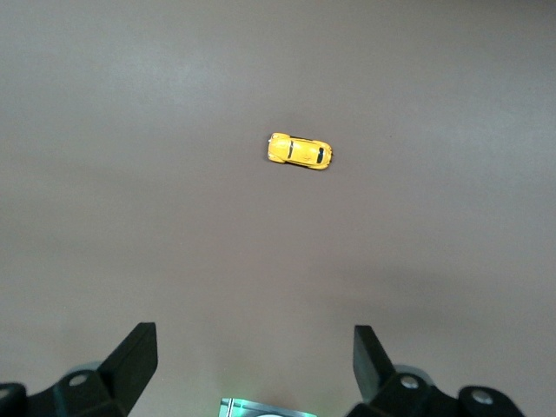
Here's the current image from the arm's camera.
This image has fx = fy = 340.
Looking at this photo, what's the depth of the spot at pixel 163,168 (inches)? 23.5 inches.
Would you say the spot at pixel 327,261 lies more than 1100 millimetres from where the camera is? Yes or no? No.
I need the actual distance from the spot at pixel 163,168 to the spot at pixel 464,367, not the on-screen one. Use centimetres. 67.4 centimetres.
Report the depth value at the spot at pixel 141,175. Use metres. 0.600 metres.
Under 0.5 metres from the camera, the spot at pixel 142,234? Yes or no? No.
